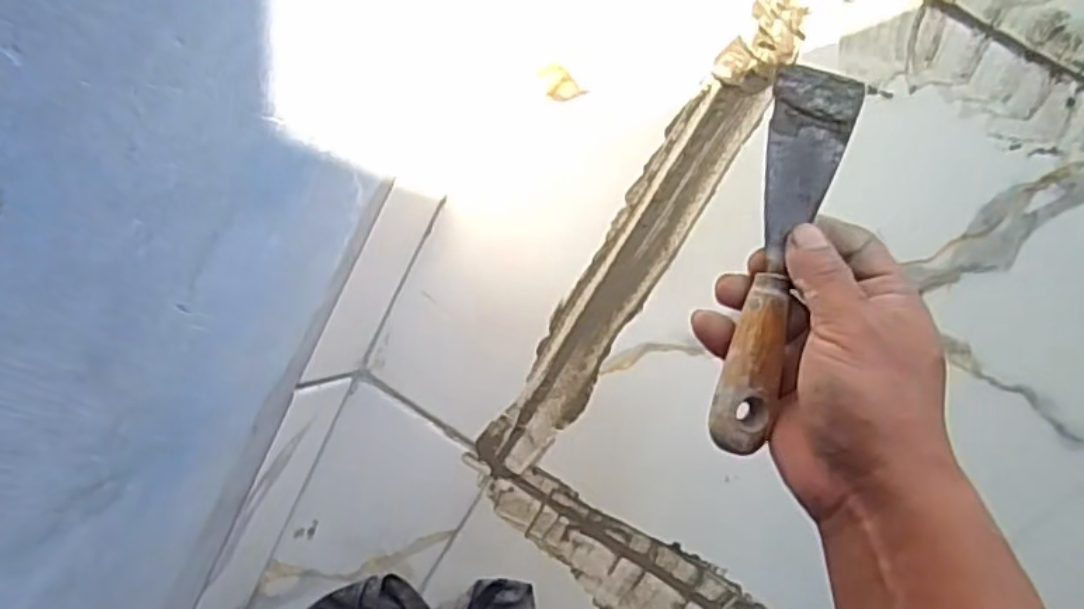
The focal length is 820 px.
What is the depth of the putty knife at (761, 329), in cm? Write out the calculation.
Opposite edges: (825, 71), (719, 447)
True span across the view ≈ 17.5 cm
Span in pixels = √((825 - 719)² + (447 - 71)²) = 391 px
Depth = focal length × true span / span in pixels = 820 × 17.5 / 391 = 36.7 cm
